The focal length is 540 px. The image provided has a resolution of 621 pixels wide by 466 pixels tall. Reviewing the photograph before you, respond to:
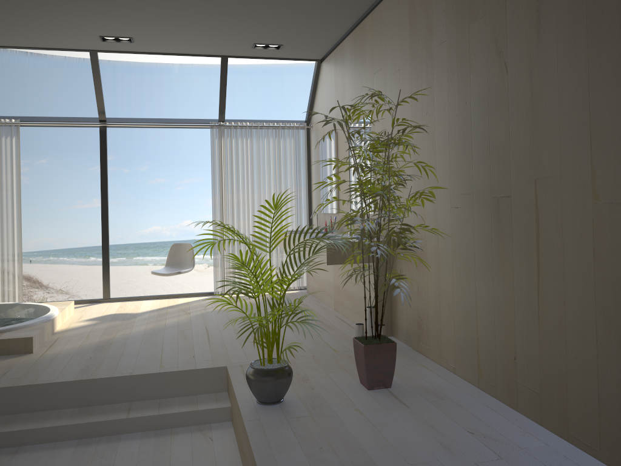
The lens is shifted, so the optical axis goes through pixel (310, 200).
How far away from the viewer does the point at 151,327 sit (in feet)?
16.0

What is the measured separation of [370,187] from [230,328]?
2378mm

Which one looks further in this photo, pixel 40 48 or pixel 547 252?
pixel 40 48

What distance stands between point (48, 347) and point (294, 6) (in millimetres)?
3415

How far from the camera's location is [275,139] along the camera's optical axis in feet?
21.8

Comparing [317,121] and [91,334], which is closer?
[91,334]

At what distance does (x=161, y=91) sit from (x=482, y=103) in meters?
14.7

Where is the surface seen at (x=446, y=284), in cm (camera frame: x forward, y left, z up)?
(343, -86, -54)

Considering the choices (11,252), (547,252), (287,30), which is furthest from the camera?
(11,252)

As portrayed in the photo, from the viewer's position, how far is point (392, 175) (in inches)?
129

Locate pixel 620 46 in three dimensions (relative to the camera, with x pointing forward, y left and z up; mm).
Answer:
(2042, -1180, 587)

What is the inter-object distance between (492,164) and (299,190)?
157 inches

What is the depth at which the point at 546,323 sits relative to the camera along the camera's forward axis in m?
2.49

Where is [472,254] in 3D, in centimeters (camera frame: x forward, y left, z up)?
(311, -94, -31)

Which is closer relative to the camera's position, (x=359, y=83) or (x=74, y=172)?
(x=359, y=83)

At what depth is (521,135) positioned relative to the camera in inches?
104

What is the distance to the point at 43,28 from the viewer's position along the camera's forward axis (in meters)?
4.94

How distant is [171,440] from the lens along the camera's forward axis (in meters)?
3.09

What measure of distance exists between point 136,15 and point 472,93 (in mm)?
3069

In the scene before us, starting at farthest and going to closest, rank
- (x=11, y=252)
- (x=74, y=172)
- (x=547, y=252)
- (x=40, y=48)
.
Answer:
1. (x=74, y=172)
2. (x=11, y=252)
3. (x=40, y=48)
4. (x=547, y=252)

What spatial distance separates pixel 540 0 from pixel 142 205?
15041 mm

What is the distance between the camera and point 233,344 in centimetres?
417

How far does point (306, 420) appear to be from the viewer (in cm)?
267
